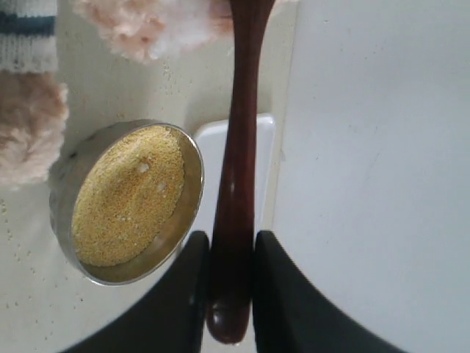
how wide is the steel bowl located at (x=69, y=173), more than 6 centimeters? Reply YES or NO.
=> YES.
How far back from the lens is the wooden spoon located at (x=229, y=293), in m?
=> 0.104 meters.
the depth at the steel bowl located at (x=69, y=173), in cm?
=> 25.8 centimeters.
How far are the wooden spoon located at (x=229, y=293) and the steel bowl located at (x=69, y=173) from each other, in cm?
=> 19.4 centimeters.
